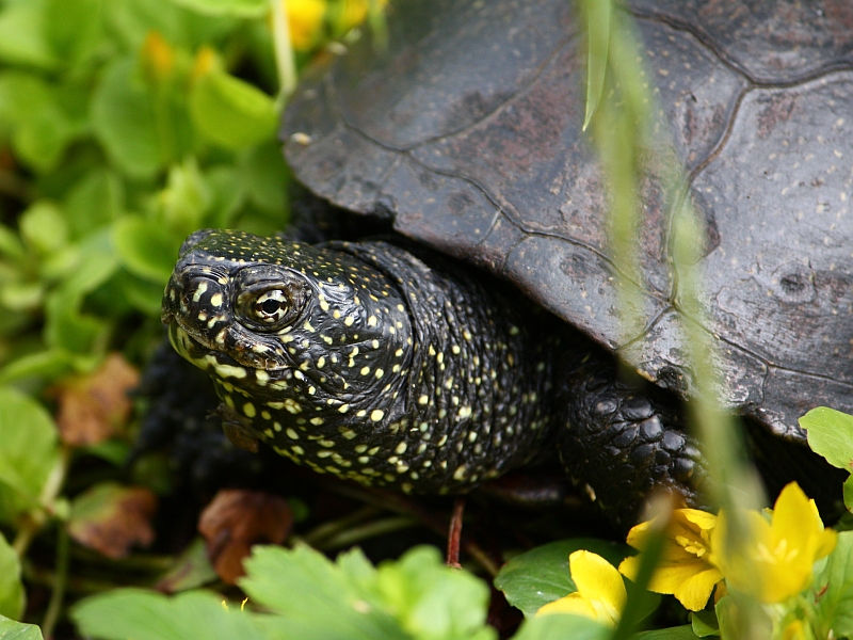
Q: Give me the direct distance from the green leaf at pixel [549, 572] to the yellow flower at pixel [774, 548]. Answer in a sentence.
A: They're about 4.7 cm apart.
